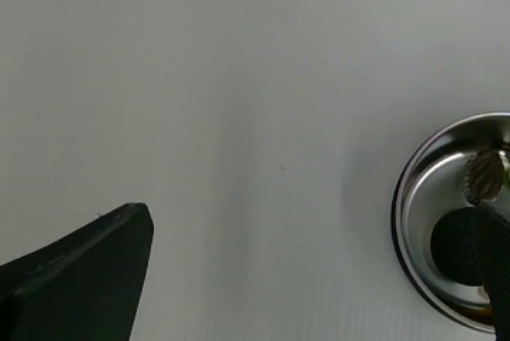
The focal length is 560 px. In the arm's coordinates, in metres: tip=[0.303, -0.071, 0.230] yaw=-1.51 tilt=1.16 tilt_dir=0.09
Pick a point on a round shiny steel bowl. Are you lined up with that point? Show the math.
Round shiny steel bowl: at (410, 230)
Going straight down, the gripper lands at: (330, 270)
Error right in the picture ≈ 0.051 m
Error up in the picture ≈ 0.024 m
Picture right, in the arm's axes = (cos(yaw), sin(yaw)) = (cos(-1.51), sin(-1.51)) = (0.061, -0.998)
Picture up, in the arm's axes = (-sin(yaw), cos(yaw)) = (0.998, 0.061)
Move = error right × picture right + error up × picture up = 0.051 × (0.061, -0.998) + 0.024 × (0.998, 0.061) = (0.027, -0.049) m
Target = tip + move = (0.303, -0.071) + (0.027, -0.049) = (0.330, -0.120) m
Length of the move = √(0.027² + (-0.049)²) = 0.056 m
Lined up (within 0.02 m)? 0.056 ≥ 0.02, so no
